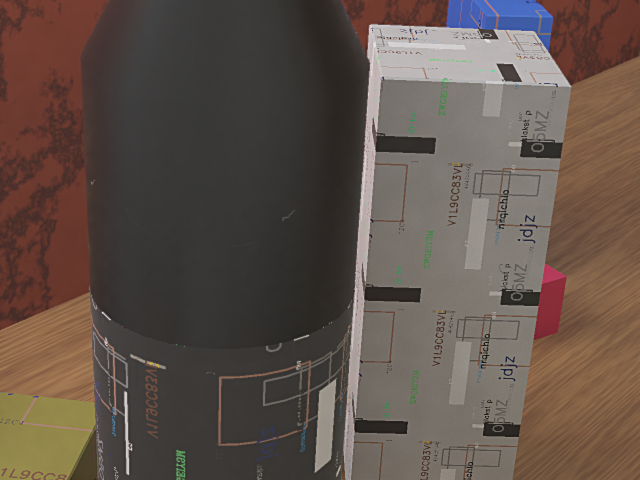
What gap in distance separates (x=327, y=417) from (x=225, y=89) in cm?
12.4

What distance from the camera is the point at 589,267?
759 millimetres

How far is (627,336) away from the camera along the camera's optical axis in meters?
0.681

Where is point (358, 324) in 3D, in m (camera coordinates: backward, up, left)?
(-0.500, -0.036, -0.016)

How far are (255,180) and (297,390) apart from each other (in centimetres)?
7.6

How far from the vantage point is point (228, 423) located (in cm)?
36.6

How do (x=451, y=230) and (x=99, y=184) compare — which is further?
(x=451, y=230)

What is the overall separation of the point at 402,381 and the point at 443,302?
0.134 feet

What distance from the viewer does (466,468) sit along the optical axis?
1.678 ft

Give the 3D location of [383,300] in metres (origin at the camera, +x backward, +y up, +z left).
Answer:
(-0.473, -0.024, -0.026)

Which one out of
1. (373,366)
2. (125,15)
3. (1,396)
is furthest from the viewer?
(1,396)

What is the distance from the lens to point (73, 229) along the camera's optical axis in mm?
1002

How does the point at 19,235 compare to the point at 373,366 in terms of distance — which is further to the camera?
the point at 19,235

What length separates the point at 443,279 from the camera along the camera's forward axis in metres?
0.470

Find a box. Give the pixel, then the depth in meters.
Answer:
[450,249], 0.464 meters

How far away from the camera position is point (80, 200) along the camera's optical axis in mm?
997

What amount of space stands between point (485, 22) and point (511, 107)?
0.768 feet

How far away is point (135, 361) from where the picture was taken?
364mm
